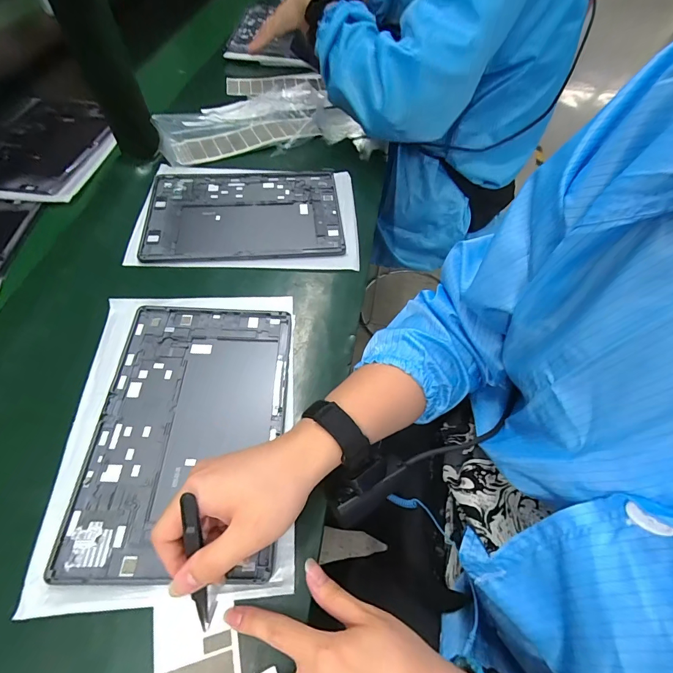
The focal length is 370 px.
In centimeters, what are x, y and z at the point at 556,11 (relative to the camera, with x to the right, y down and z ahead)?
(31.0, -45.8, 52.8)

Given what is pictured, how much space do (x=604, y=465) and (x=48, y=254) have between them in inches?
23.44

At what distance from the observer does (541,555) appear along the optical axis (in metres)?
0.236

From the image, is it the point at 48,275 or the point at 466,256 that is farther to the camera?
the point at 48,275

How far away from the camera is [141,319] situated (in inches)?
16.06

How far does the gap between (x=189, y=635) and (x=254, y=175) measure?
0.542 meters

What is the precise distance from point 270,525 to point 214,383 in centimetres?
17.1

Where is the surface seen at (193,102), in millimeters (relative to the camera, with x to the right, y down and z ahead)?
(-247, -405, 648)

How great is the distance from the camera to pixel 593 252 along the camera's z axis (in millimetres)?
209

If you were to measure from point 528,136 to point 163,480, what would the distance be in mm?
795

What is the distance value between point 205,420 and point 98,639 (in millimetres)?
168

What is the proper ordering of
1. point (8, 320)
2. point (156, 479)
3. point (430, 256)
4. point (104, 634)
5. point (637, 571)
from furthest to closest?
point (430, 256), point (8, 320), point (156, 479), point (104, 634), point (637, 571)

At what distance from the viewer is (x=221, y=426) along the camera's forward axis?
0.353 m

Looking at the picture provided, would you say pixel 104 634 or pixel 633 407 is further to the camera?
pixel 104 634

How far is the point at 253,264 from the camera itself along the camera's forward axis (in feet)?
1.533

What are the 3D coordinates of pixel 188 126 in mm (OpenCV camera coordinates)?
(-217, -309, 550)

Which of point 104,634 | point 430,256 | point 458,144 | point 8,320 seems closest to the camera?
point 104,634

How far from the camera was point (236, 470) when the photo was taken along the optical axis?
256 millimetres

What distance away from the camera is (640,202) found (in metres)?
0.179

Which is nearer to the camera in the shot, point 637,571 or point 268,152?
point 637,571

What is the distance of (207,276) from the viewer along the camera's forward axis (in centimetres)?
45.2

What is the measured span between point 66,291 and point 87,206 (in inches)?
5.75

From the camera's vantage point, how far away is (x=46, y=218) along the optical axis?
0.503 m
